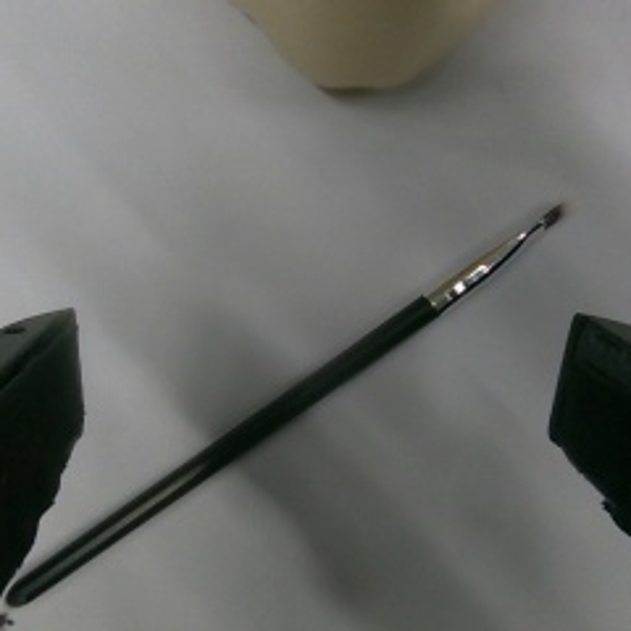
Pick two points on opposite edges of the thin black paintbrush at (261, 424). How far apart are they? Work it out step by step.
True size ≈ 15.1 cm
Edge pixels: (8, 602), (561, 214)
Size in the image = sqrt((561 - 8)^2 + (602 - 214)^2) = 676 px
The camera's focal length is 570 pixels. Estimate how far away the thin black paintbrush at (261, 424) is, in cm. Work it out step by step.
Distance = focal length * true size / size in the image = 570 * 15.1 / 676 = 12.7 cm
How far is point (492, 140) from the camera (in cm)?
12.4
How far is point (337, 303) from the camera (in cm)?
12.6
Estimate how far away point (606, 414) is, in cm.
8.2
